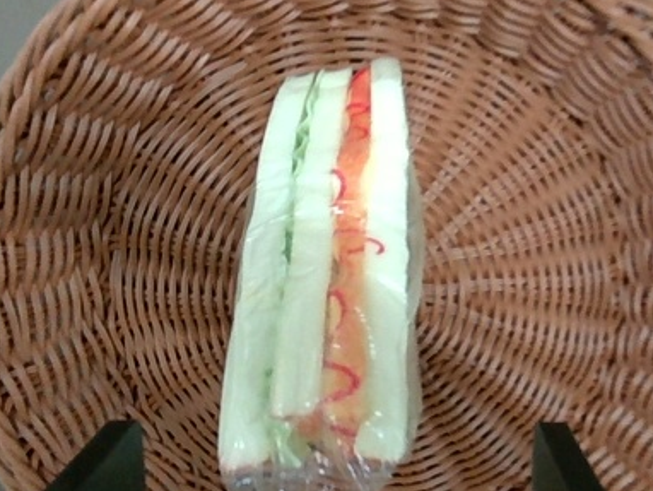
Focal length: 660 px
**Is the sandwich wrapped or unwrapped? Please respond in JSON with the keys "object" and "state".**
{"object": "sandwich", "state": "wrapped"}

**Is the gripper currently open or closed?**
It is open.

**Camera distance of the basket located at <594, 228>? [meters] No need to be exact.**
0.26 m.

**Which is closer to the camera if you compare the sandwich located at <325, 279> and the spot at pixel <300, 79>?**
The sandwich located at <325, 279>.

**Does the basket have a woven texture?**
Yes, it does.

**Of the spot at pixel <48, 360> and the spot at pixel <361, 272>, is the latter farther from the camera? Yes or no?**
No.

**Along the viewing direction, how far away is the spot at pixel <115, 106>? [meters] No need to be exact.**
0.26 m.

